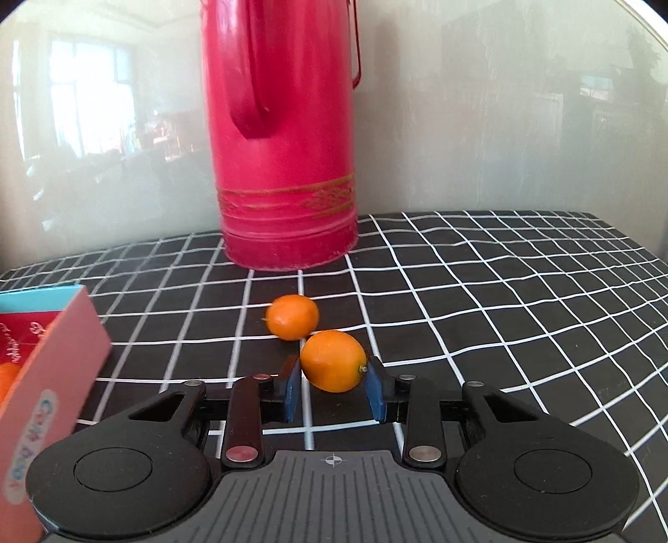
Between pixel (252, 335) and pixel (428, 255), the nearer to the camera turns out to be pixel (252, 335).
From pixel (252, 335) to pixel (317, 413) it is 3.2 in.
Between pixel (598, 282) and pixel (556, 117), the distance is 12.1 in.
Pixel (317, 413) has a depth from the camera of 6.2 in.
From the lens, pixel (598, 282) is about 9.8 in away.
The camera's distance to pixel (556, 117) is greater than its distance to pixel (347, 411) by 7.9 in.
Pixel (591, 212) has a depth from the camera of 18.0 in.
